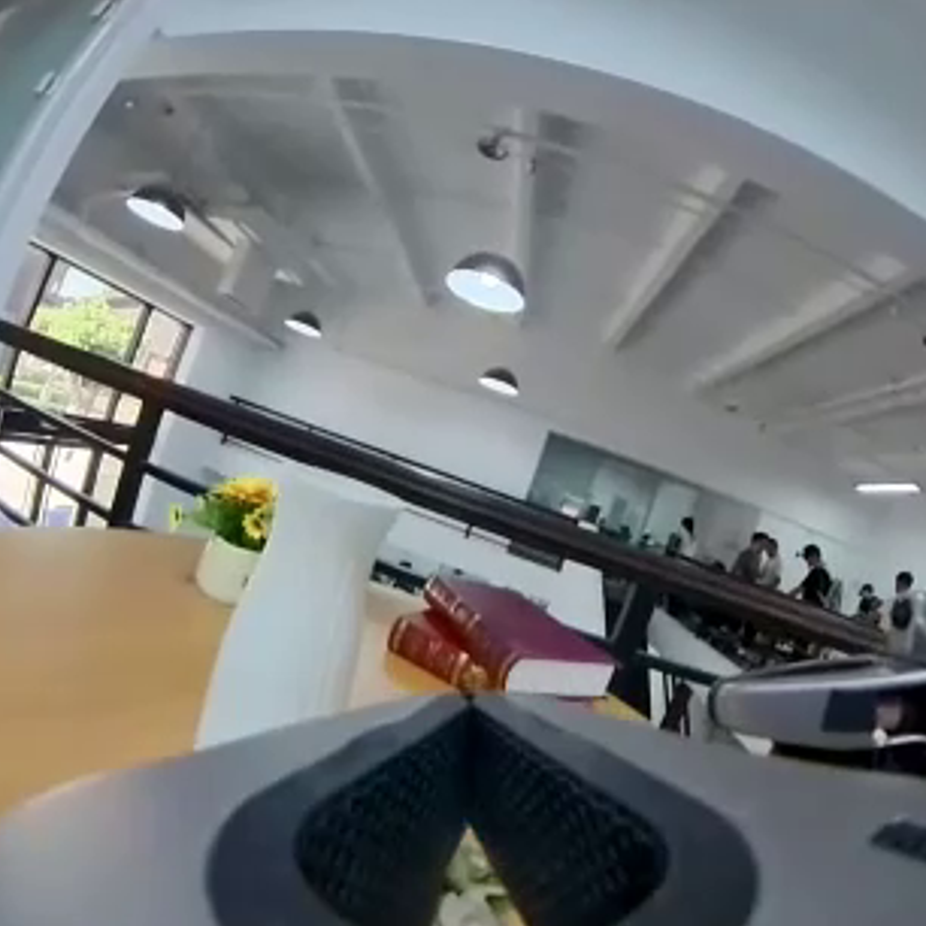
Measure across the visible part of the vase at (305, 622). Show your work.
True size: about 7.1 cm
Endpoints: (238, 605), (358, 636)
Size in pixels = sqrt((358 - 238)^2 + (636 - 605)^2) = 124 px
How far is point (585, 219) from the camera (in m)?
3.705
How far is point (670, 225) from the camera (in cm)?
337.2
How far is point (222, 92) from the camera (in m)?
2.644
